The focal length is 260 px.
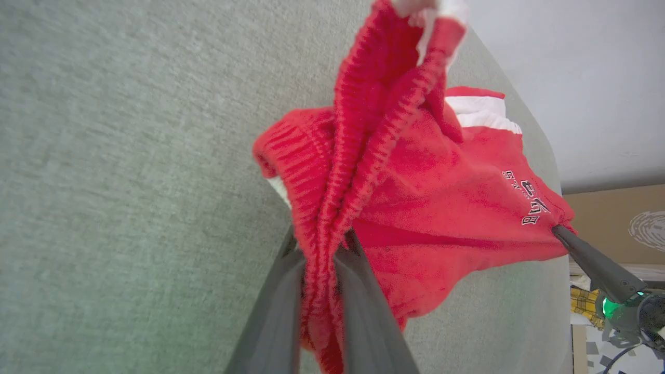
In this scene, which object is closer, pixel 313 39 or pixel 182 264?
pixel 182 264

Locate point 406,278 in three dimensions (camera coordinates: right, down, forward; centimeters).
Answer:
(4.0, 5.2, 13.3)

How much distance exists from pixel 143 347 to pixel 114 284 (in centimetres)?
2.7

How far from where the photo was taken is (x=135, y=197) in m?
0.09

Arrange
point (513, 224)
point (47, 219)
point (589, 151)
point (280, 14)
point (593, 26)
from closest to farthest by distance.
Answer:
point (47, 219), point (280, 14), point (513, 224), point (593, 26), point (589, 151)

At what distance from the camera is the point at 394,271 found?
131 mm

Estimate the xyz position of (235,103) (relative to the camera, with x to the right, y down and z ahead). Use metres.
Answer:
(-0.041, -0.033, 0.110)

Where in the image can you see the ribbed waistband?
(363, 130)

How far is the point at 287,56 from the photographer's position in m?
0.13

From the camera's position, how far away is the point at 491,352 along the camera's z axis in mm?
237

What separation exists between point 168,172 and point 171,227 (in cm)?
2.1

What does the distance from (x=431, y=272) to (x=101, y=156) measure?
15.8 centimetres

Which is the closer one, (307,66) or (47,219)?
(47,219)

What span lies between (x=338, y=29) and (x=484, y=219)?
159mm

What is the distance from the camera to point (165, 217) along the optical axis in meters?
0.10

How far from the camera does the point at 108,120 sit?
86mm

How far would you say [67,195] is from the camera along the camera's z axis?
80 millimetres

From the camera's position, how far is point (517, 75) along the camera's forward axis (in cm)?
56.6
